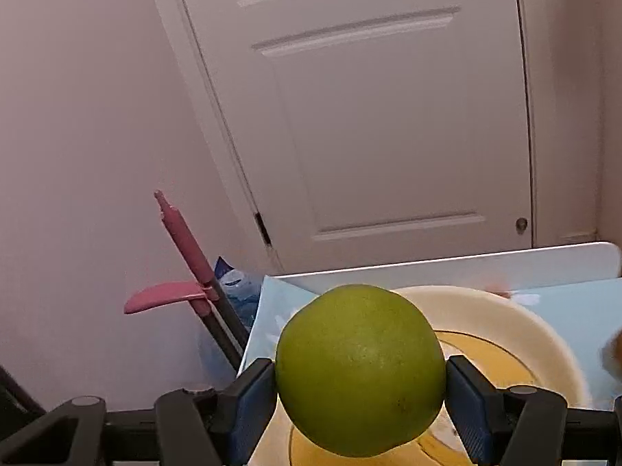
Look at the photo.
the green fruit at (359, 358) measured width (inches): 1.9
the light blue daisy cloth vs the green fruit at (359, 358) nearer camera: green fruit
